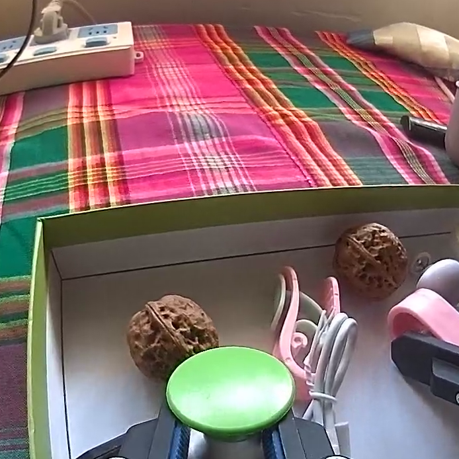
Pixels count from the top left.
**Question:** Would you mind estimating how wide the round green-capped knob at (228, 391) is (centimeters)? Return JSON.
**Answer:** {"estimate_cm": 3.2}

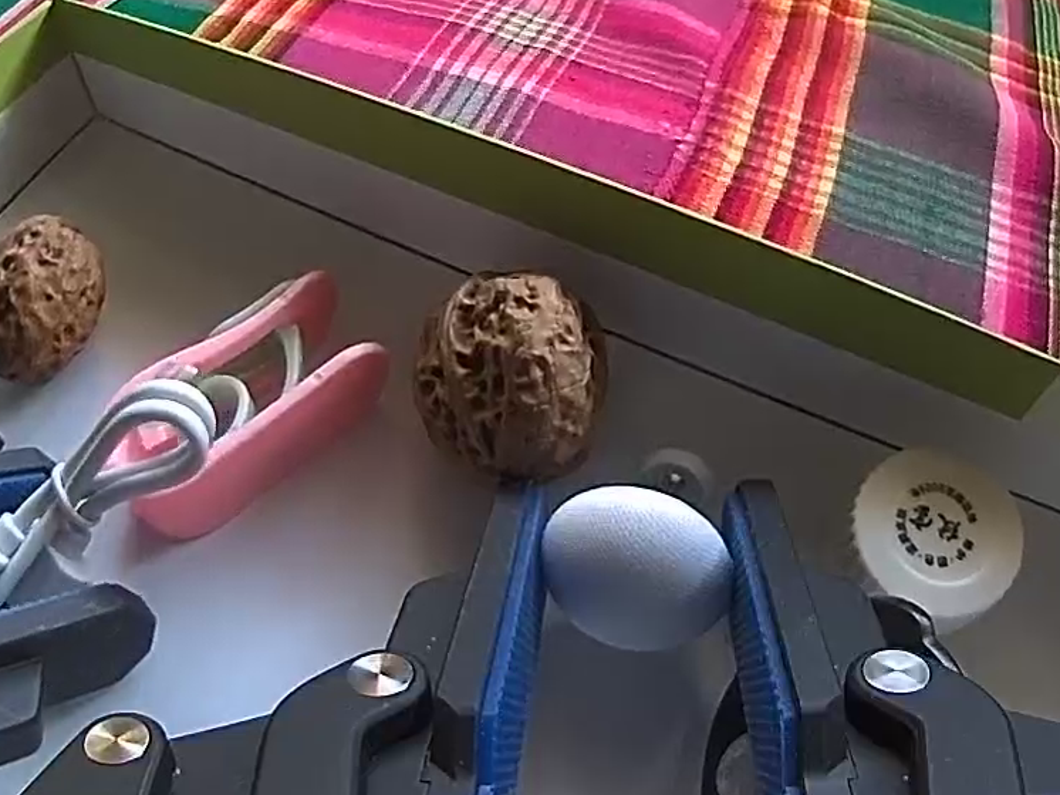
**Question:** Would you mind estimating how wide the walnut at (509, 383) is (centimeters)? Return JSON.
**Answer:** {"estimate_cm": 2.8}

